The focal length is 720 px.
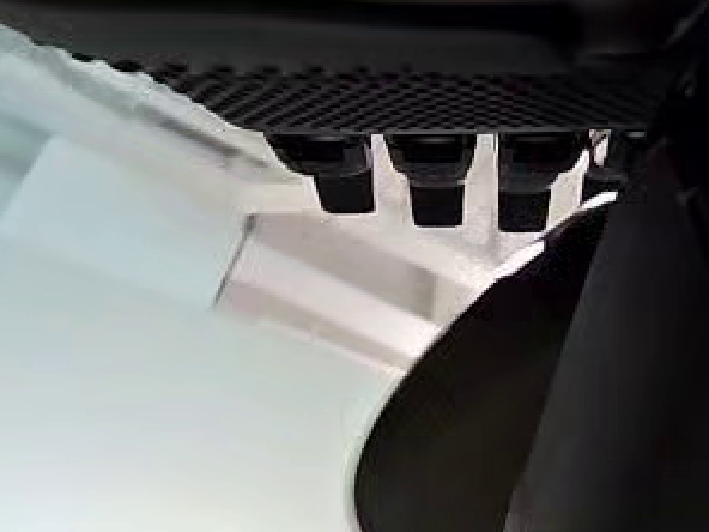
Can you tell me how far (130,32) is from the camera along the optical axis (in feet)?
0.224

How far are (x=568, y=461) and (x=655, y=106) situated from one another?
1.54 inches

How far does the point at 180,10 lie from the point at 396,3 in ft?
0.060

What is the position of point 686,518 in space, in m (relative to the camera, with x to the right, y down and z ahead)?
(0.032, 0.025, 0.066)

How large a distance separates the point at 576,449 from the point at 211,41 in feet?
0.179

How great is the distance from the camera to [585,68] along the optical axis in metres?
0.064

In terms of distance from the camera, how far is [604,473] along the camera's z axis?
72 mm

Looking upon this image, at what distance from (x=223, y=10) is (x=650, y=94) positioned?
4.0 centimetres

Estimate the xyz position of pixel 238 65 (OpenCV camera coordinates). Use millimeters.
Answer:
(-11, -19, 74)

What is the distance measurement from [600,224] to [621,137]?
0.034 meters

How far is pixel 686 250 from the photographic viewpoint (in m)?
0.061

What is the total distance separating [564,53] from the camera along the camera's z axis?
6.2cm

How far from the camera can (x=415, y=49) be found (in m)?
0.065

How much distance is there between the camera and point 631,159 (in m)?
0.078

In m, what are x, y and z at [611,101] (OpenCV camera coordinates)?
(0.026, -0.017, 0.071)

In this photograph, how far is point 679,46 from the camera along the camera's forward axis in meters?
0.057

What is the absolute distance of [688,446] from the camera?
0.064 metres
